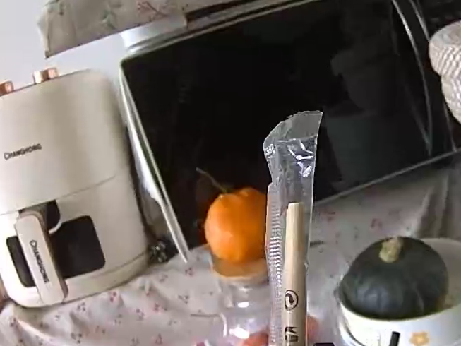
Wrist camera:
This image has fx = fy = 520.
What's the minimum gripper opening that fits around the green squash (cm)?
Answer: 10.3cm
How far away does the orange located at column 236, row 216 sit from the point where this was shot (cm)?
Answer: 50.4cm
Any idea how far the green squash located at column 400, row 279 is from the orange located at column 236, row 216 (cm)?
Answer: 16.9cm
If I'm looking through this camera, how far away is the green squash (cm)?
Answer: 46.9cm
